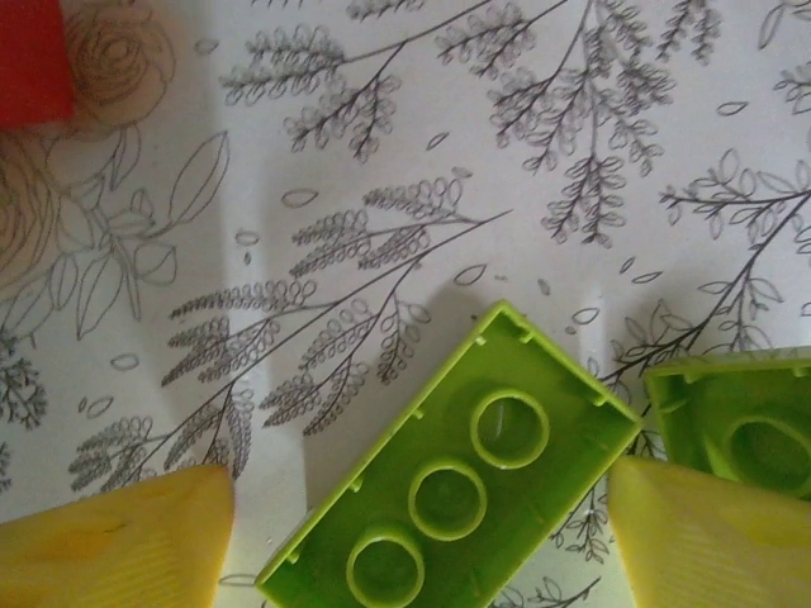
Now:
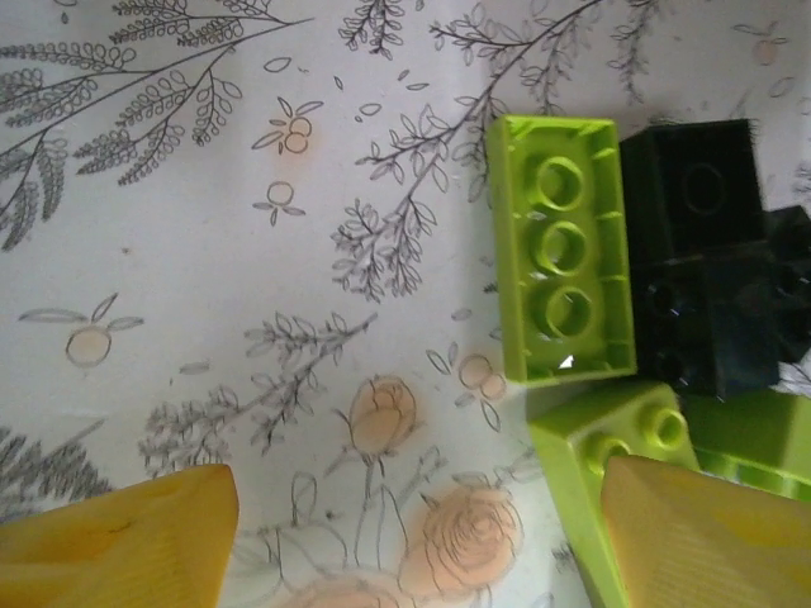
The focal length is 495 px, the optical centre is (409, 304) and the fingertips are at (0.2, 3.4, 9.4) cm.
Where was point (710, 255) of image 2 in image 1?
out of view
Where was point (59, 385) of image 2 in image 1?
out of view
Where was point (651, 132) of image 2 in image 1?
out of view
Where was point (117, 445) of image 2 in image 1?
out of view
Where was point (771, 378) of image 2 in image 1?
out of view
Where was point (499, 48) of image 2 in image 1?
[762, 207]
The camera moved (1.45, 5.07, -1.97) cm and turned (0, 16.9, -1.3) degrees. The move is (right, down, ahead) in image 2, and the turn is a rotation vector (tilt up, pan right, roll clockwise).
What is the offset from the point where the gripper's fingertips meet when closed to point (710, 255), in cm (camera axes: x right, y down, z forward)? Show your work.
Match in image 1: out of view, so can't triangulate
Estimated depth ≈ 11.3 cm
Right of the camera = (x − centre x) × depth / focal length = (710 − 409) × 11.3 / 495 = 6.9 cm
Down from the camera = (y − centre y) × depth / focal length = (255 − 304) × 11.3 / 495 = -1.1 cm
From the fingertips = (right, down, depth) − fingertips = (6.9, -1.1, 11.3) − (0.2, 3.4, 9.4) = (6.7, -4.5, 1.9) cm
Between the fingers? no
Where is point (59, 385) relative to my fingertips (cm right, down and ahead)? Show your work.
Match in image 1: out of view, so can't triangulate
Estimated depth ≈ 10.1 cm
Right of the camera ≈ -7.3 cm
Down from the camera ≈ 1.7 cm
From the fingertips = (right, down, depth) − fingertips = (-7.3, 1.7, 10.1) − (0.2, 3.4, 9.4) = (-7.5, -1.7, 0.7) cm
Between the fingers? no
